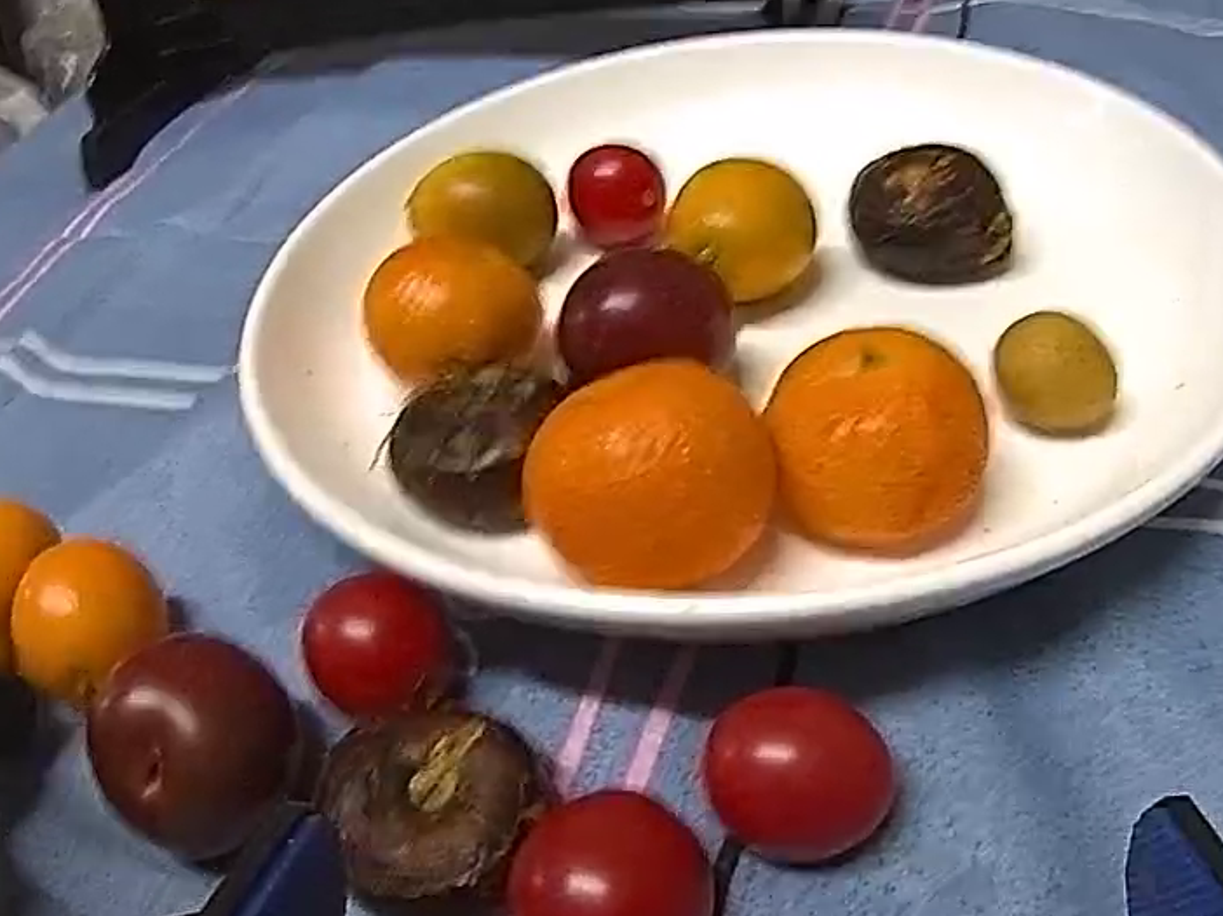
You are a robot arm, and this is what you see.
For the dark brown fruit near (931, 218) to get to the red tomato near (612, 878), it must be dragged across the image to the left.
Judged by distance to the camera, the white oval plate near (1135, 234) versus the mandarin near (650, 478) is farther.
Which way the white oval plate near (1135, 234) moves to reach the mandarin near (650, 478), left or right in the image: left.
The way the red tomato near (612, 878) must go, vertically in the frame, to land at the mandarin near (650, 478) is up.
